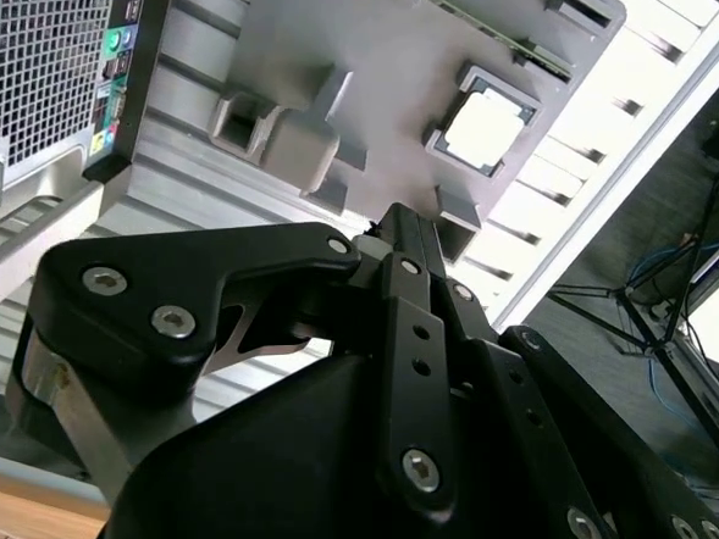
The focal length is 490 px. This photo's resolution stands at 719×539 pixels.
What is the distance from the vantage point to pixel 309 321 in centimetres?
11.0

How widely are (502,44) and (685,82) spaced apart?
131 mm

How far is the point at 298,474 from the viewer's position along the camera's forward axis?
6.2 centimetres

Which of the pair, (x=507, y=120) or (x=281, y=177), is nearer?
(x=281, y=177)

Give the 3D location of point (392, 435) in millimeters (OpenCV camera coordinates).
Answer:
(5, 23, 66)

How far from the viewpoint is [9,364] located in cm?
50.6

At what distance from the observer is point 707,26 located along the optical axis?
0.303m

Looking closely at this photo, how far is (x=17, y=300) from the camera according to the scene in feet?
1.509

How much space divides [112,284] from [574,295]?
1344 mm

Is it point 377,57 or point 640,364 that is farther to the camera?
point 640,364

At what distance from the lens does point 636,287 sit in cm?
124.8

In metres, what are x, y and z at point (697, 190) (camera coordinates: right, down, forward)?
(0.875, -0.203, 1.218)

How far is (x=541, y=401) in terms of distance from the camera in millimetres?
89

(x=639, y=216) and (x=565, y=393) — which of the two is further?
(x=639, y=216)

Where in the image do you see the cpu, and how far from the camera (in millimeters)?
[488, 129], 325 millimeters

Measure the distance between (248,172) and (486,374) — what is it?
31.9 centimetres

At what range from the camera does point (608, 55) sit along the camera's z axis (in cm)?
31.5

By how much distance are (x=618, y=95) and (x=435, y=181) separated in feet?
0.456
